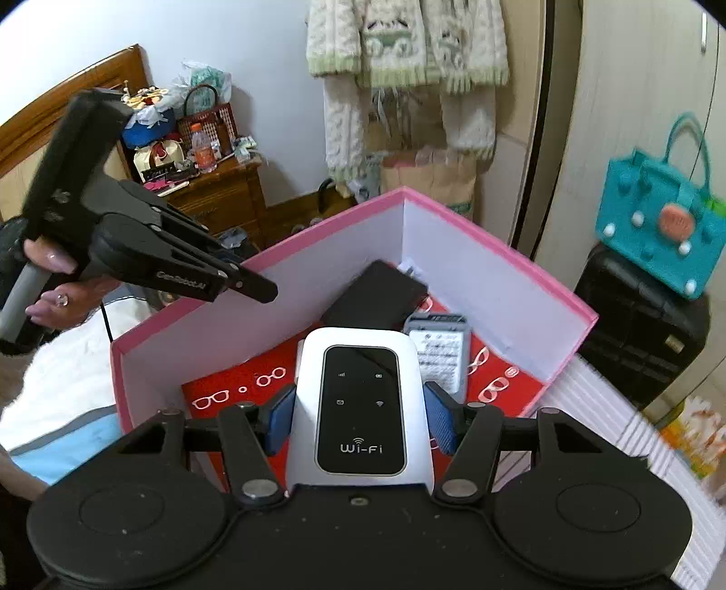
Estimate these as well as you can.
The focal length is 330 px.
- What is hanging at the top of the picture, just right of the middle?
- It is a cream-coloured knitted garment with green edging.
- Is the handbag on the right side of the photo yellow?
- No, the handbag is teal.
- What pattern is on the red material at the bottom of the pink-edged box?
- It has a pattern of white eyeglasses.
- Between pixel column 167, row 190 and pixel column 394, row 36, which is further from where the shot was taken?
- pixel column 167, row 190
